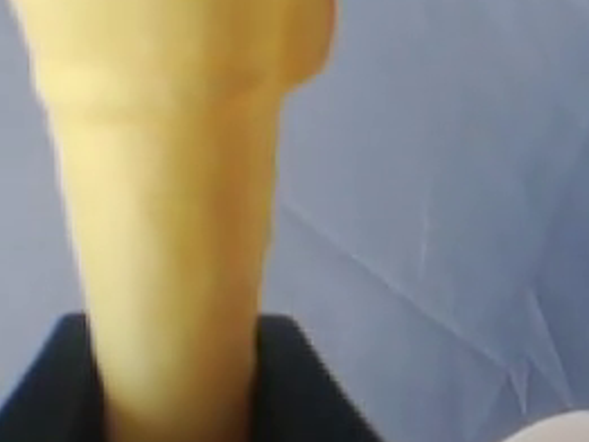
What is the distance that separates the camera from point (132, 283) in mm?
98

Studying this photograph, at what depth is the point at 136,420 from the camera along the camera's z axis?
10.2 centimetres

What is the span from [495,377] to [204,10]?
54.7 cm

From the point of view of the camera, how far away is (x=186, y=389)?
0.332ft

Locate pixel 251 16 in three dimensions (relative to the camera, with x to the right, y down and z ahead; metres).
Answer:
(-0.004, -0.018, 0.095)

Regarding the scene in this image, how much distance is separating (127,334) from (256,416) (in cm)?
1.3

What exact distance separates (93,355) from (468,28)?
1.835 feet

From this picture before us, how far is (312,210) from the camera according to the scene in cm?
56.8

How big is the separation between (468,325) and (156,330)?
20.67 inches

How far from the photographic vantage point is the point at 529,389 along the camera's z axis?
2.064 ft

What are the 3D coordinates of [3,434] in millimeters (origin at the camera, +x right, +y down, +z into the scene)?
(-23, 17, 90)

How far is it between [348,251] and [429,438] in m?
0.102

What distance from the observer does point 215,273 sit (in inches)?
3.92

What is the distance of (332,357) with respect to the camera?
1.855 ft

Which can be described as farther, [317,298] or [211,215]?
[317,298]

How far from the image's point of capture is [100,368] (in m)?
0.102

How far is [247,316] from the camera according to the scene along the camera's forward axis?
0.341ft

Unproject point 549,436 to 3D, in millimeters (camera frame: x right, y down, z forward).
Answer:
(76, 64, 361)

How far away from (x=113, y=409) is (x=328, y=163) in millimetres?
477
